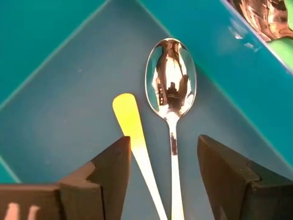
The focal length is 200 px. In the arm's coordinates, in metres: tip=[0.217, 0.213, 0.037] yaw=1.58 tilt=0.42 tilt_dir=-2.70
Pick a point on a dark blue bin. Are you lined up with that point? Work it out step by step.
Dark blue bin: at (37, 79)
Going straight down, the gripper lands at: (166, 137)
Gap right in the picture ≈ -0.104 m
Gap up in the picture ≈ 0.045 m
Picture right, in the arm's axes = (cos(yaw), sin(yaw)) = (cos(1.58), sin(1.58)) = (-0.009, 1.000)
Picture up, in the arm's axes = (-sin(yaw), cos(yaw)) = (-1.000, -0.009)
Move = gap right × picture right + gap up × picture up = -0.104 × (-0.009, 1.000) + 0.045 × (-1.000, -0.009) = (-0.044, -0.104) m
Goal = tip + move = (0.217, 0.213) + (-0.044, -0.104) = (0.173, 0.109) m
Length of the move = √((-0.044)² + (-0.104)²) = 0.113 m
Lined up (within 0.02 m)? 0.113 ≥ 0.02, so no
